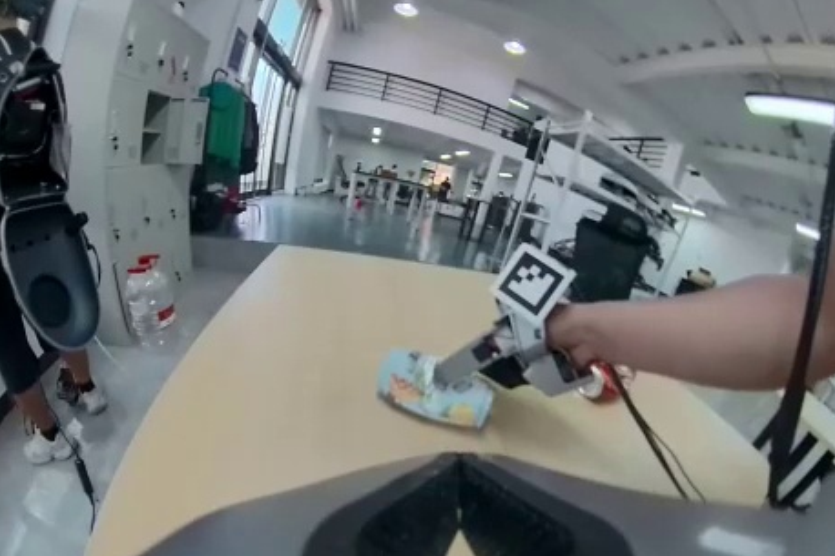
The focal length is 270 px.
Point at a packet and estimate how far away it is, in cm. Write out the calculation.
Pixel: (429, 392)
Edges: (381, 369), (490, 411)
Size in the image = sqrt((490 - 381)^2 + (411 - 369)^2) = 117 px
Physical size ≈ 15.1 cm
Distance = focal length * physical size / size in the image = 270 * 15.1 / 117 = 34.8 cm
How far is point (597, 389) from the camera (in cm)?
43.2
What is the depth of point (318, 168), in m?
5.785
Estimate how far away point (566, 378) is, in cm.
30.5
